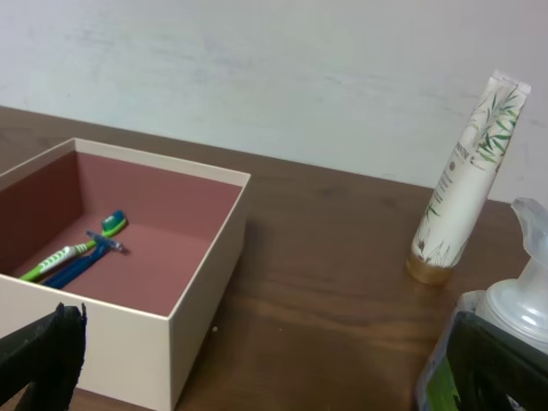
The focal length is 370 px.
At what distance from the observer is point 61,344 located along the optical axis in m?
0.082

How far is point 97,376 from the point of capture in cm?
22.7

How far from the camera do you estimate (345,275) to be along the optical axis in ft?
1.253

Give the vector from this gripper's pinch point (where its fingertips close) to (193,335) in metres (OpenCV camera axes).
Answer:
(-0.052, 0.053, 0.153)

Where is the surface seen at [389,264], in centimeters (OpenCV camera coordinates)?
(12.7, 6.4, 40.9)

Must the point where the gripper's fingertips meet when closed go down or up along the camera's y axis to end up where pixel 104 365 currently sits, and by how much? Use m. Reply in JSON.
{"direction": "down", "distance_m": 0.062}

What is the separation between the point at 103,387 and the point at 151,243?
6.62 inches

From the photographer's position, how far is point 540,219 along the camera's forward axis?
18.7 centimetres

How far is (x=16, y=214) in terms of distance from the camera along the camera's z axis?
12.12 inches

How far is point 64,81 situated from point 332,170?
475 mm

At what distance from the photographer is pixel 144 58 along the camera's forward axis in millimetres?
570

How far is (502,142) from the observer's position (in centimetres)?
30.2

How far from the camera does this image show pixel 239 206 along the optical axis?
0.319 metres

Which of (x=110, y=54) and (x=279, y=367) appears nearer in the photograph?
(x=279, y=367)

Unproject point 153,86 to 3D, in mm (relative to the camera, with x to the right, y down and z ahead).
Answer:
(-194, -192, 589)

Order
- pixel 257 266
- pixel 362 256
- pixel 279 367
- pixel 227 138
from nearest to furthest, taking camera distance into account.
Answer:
pixel 279 367 → pixel 257 266 → pixel 362 256 → pixel 227 138

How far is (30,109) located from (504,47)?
0.756 metres

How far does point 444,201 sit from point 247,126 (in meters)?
0.346

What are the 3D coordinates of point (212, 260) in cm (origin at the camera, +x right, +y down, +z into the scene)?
(-4.3, 3.9, 26.0)

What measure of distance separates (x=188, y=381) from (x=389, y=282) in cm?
22.1

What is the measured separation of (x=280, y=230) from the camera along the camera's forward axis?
439mm

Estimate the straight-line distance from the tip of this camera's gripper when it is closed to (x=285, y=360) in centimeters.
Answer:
21.0

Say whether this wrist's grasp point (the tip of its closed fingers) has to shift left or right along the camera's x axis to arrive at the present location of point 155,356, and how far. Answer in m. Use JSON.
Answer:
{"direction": "left", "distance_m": 0.063}

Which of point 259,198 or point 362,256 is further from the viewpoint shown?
point 259,198

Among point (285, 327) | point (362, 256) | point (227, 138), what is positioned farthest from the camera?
point (227, 138)

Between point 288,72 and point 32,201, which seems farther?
point 288,72

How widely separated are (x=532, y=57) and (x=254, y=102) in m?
0.378
